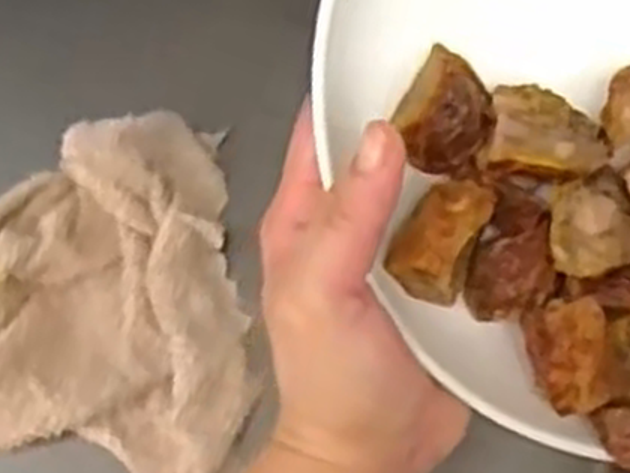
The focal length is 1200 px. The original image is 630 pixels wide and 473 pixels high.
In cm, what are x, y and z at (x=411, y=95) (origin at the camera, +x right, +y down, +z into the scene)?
(2.8, -4.1, 35.1)

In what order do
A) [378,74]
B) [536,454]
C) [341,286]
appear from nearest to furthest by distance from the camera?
[341,286]
[378,74]
[536,454]

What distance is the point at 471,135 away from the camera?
34.7 centimetres

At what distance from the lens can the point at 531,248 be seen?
35.7 cm

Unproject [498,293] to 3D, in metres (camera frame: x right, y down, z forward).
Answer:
(0.055, 0.017, 0.359)

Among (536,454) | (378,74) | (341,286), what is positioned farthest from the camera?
(536,454)

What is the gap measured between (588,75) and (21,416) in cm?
25.3

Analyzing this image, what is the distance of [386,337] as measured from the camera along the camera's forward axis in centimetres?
32.9

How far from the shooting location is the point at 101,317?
0.50m

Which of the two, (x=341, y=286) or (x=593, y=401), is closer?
(x=341, y=286)

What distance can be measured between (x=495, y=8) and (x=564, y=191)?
5.8cm

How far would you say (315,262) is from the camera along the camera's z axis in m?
0.32

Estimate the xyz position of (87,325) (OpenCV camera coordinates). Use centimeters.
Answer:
(-9.2, 3.6, 49.7)

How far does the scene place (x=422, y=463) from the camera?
0.35 meters

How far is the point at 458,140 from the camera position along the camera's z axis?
34.7 cm

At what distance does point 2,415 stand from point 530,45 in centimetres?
25.0

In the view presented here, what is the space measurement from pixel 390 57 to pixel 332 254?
68 millimetres

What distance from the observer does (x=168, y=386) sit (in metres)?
0.48

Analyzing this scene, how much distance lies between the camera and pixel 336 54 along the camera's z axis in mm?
342

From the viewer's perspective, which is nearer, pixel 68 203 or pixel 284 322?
pixel 284 322

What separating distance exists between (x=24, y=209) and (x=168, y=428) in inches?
4.39

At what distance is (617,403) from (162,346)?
19.5cm

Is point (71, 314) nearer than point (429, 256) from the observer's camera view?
No
